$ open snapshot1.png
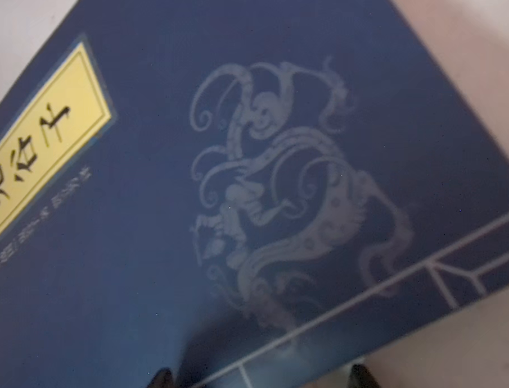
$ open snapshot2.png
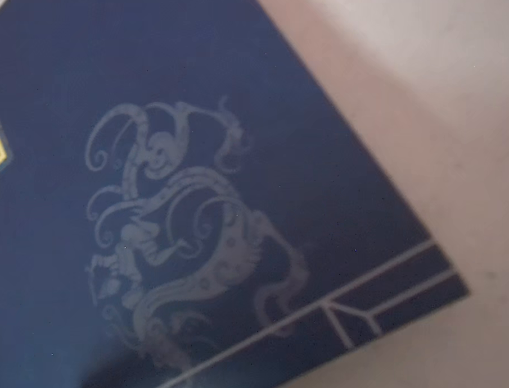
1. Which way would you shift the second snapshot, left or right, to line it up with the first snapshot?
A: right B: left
A: right
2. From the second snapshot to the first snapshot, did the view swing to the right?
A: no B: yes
A: no
